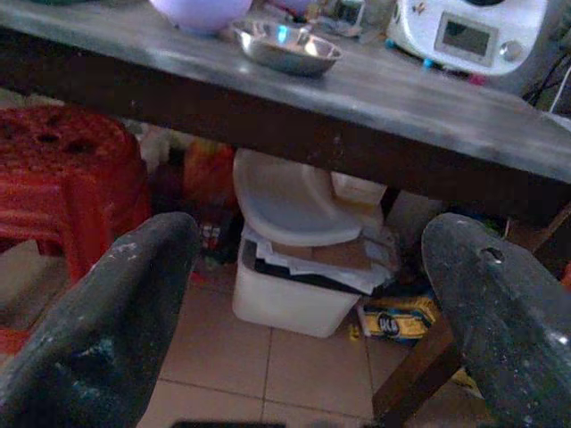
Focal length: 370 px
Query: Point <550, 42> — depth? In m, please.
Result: I'd estimate 0.851 metres.
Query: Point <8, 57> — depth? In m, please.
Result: I'd estimate 0.376 metres.
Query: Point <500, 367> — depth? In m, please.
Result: I'd estimate 0.067 metres.
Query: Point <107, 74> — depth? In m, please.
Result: I'd estimate 0.382 metres.
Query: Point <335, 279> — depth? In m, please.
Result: I'd estimate 0.858 metres.
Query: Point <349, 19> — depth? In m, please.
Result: I'd estimate 0.834 metres.
